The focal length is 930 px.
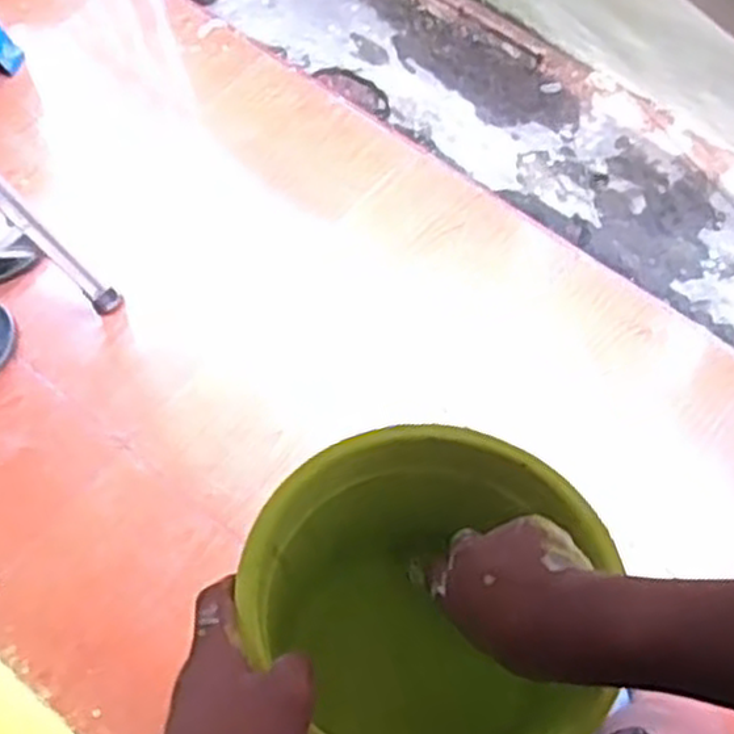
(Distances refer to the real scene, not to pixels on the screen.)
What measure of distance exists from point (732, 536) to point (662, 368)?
34.4cm

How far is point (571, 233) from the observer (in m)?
1.922

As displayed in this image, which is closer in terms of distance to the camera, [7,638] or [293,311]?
[7,638]

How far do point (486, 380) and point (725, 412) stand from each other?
0.454m

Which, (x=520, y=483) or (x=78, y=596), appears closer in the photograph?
(x=520, y=483)

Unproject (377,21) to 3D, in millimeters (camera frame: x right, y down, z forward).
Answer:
(32, -815, 2324)

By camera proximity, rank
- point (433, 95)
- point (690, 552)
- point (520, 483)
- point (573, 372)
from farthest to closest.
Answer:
point (433, 95) → point (573, 372) → point (690, 552) → point (520, 483)

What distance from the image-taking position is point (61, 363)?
5.979ft

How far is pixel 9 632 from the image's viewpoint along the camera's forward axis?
1628 mm

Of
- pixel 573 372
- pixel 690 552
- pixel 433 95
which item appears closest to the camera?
pixel 690 552

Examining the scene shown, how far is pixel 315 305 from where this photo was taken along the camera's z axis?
1955 millimetres

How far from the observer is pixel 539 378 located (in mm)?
1784

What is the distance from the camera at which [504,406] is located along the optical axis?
5.770 ft

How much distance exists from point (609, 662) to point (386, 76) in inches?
76.77

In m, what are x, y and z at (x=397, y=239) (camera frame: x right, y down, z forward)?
(0.068, -0.267, 2.019)

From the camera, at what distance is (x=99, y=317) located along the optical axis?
1.880 m

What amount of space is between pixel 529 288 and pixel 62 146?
1.349m

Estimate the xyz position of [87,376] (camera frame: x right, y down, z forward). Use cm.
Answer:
(-52.5, 2.3, 181.6)

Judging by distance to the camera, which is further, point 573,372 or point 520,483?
point 573,372

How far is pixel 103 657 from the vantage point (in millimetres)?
1600

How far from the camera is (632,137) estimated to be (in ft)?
6.808

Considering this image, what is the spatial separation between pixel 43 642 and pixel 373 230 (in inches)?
41.60

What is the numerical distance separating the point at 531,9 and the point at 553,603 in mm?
1963
